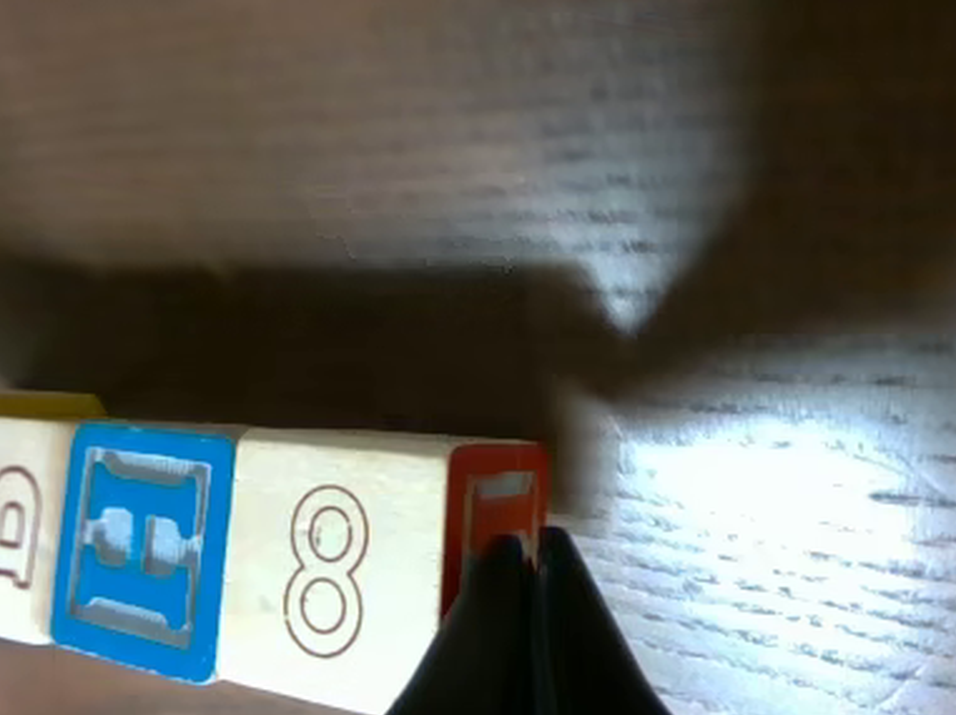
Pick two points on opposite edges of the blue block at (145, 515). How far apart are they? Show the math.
Actual size ≈ 3.1 cm
Edge pixels: (130, 665), (154, 431)
Apparent size = √((154 - 130)² + (665 - 431)²) = 235 px
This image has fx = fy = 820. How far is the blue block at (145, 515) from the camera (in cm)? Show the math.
Depth = focal length × actual size / apparent size = 820 × 3.1 / 235 = 10.8 cm
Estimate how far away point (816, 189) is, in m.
0.089
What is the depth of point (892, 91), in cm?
8.2
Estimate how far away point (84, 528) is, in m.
0.114
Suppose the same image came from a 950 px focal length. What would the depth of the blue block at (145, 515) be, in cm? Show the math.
Depth = focal length × actual size / apparent size = 950 × 3.1 / 235 = 12.5 cm
